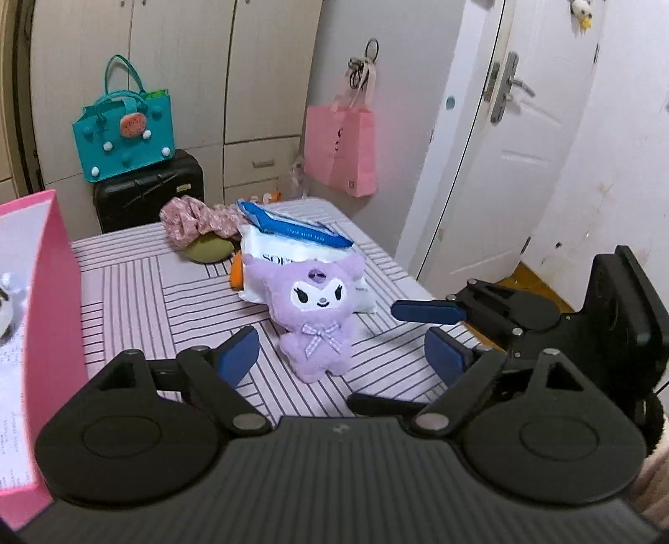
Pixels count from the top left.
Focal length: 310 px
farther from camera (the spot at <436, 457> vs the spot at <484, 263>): spot at <484, 263>
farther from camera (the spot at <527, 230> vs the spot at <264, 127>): spot at <527, 230>
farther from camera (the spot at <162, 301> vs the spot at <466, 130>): spot at <466, 130>
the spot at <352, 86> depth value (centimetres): 89.1
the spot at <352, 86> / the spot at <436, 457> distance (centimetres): 102.8
